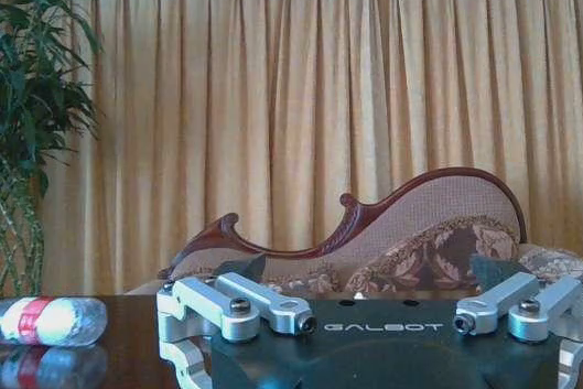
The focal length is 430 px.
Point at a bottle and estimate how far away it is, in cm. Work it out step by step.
Position in the image: (50, 321)
Edges: (54, 298), (54, 346)
Size in the image = 346 − 298 = 48 px
Actual size ≈ 6.7 cm
Depth = focal length × actual size ÷ size in the image = 430 × 6.7 ÷ 48 = 60.0 cm
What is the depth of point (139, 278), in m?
2.583
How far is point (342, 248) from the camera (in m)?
2.016
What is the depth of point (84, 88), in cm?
265.0
